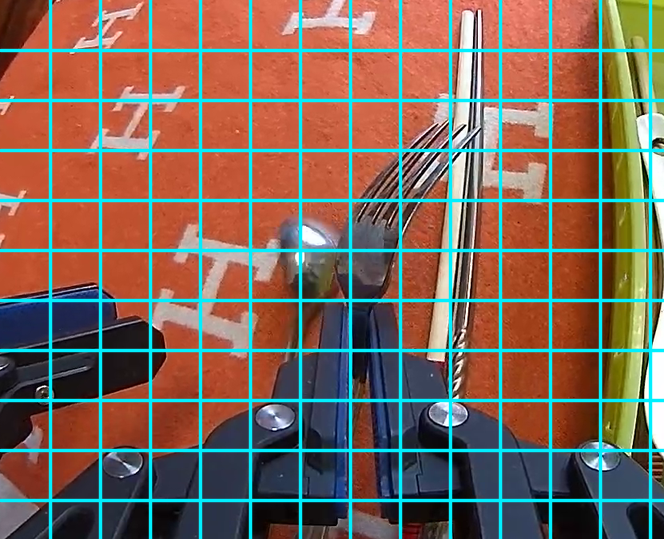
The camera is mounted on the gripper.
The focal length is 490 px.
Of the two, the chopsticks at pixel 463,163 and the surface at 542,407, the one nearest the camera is the surface at 542,407.
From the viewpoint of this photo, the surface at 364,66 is 19.9 cm away.
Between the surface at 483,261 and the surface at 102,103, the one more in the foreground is the surface at 483,261.
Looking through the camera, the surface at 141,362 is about 12.7 cm away.
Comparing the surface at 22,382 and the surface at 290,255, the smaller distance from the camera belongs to the surface at 22,382.
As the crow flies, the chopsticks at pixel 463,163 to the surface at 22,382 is 15.2 cm.
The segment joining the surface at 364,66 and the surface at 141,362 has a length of 15.0 cm.
